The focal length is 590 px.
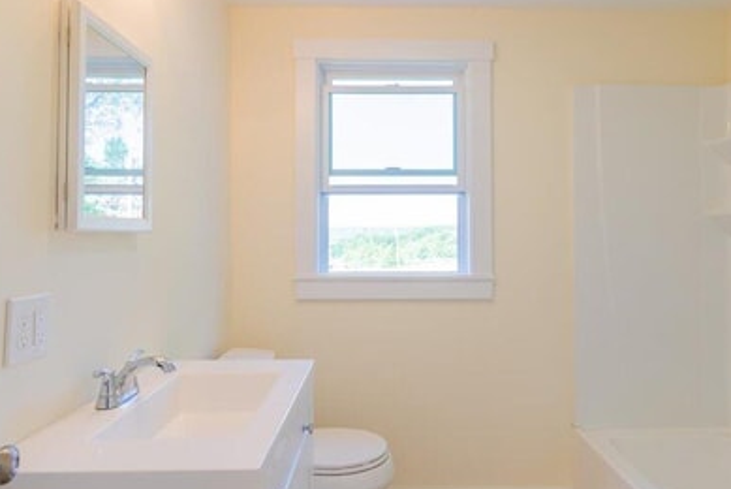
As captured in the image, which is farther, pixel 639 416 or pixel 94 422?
pixel 639 416

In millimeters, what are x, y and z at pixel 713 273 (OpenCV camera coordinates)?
(1578, 131, 2621)

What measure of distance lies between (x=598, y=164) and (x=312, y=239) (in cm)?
132

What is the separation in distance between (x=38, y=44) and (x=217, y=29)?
1.35 meters

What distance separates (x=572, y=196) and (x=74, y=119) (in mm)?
2054

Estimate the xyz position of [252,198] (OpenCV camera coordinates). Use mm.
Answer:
(-500, -207, 2683)

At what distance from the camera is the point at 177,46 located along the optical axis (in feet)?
6.49

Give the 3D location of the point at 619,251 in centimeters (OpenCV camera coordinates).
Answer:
(114, 3, 262)

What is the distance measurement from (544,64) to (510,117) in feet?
0.94

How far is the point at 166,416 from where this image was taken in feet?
5.11

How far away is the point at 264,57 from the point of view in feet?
8.77

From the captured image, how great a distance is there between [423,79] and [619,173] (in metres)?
0.99

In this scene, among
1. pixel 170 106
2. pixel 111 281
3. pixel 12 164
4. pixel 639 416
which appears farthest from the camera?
pixel 639 416

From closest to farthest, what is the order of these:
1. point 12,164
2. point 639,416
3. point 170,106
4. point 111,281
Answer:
point 12,164
point 111,281
point 170,106
point 639,416

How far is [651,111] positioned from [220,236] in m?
1.97

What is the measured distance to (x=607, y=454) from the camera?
2.33 metres

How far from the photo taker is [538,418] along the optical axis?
105 inches

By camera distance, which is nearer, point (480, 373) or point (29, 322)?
point (29, 322)

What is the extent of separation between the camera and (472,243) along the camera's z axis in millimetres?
2654

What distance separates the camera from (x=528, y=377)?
104 inches

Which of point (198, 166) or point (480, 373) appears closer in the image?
point (198, 166)

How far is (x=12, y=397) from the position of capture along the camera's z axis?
1.13 meters

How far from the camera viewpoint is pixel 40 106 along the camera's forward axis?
1.23 m
